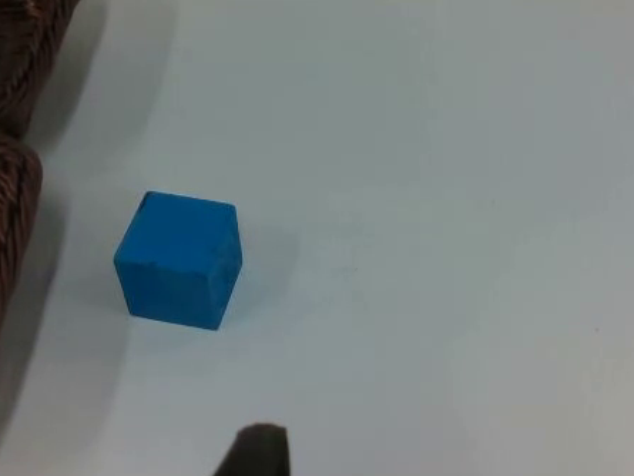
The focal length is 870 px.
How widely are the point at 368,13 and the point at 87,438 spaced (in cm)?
37.6

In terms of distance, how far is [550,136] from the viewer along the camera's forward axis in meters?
0.560

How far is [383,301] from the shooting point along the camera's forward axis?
478 millimetres

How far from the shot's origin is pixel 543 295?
0.478 m

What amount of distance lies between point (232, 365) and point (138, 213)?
0.094 m

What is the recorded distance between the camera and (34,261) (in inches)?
19.70

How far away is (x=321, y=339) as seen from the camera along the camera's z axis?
0.462 metres

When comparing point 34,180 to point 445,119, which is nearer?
point 34,180

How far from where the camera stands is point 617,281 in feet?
1.586

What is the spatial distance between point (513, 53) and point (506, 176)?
121mm

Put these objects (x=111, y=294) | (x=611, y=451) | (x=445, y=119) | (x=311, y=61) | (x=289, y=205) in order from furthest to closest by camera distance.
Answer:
(x=311, y=61) > (x=445, y=119) > (x=289, y=205) > (x=111, y=294) > (x=611, y=451)

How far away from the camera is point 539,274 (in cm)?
48.8

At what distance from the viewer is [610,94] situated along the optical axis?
584 millimetres

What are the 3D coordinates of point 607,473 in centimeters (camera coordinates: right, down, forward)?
(13.7, 11.1, 41.0)

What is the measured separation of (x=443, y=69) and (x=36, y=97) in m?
0.271

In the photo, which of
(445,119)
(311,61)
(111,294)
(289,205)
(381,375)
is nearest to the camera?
(381,375)

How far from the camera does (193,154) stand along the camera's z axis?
0.555 m

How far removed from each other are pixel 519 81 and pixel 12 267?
35.5 centimetres

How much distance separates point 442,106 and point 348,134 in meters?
0.069

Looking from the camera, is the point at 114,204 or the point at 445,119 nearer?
the point at 114,204

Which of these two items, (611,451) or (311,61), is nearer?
(611,451)

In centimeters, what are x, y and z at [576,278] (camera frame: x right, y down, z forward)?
(14.5, 2.3, 48.5)

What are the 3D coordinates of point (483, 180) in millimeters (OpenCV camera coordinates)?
(103, -36, 536)
